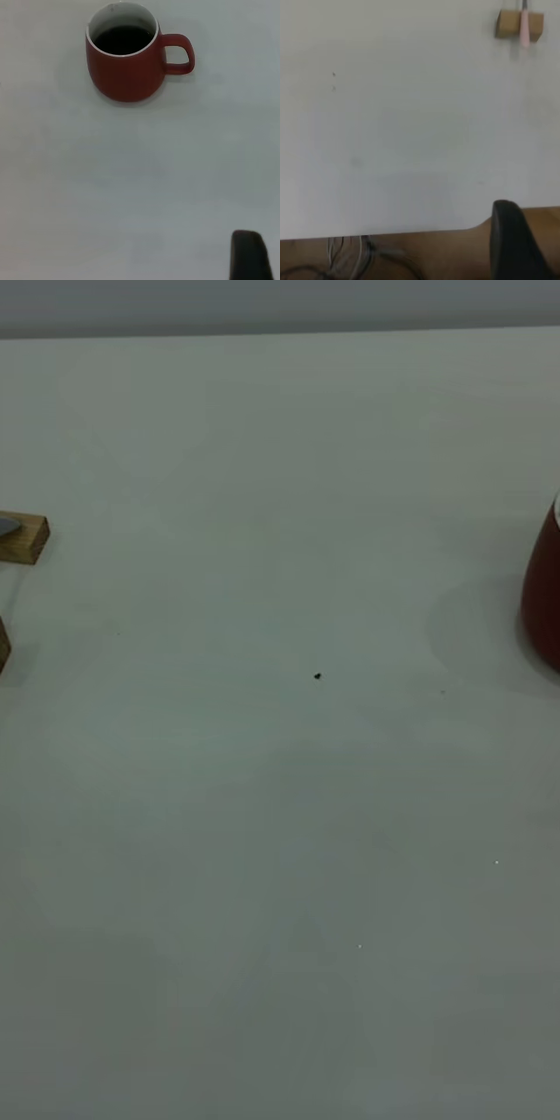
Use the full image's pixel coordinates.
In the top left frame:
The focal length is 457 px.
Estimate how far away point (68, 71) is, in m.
0.579
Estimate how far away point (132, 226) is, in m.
0.482
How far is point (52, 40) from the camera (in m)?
0.603
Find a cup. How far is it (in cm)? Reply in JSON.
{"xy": [127, 61], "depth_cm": 48.4}
